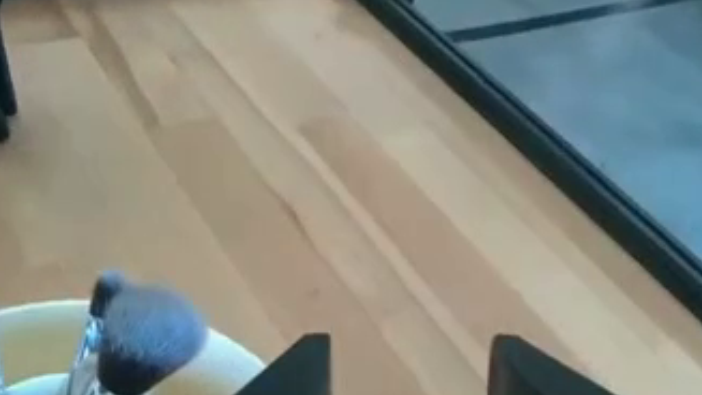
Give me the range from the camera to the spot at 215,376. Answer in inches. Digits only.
8.8
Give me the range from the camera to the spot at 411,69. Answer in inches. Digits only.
22.3
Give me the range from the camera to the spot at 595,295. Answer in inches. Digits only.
16.6
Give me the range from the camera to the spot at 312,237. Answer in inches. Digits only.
15.8
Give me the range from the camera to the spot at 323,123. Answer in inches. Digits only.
19.1
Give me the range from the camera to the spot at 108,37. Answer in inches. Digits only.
19.7
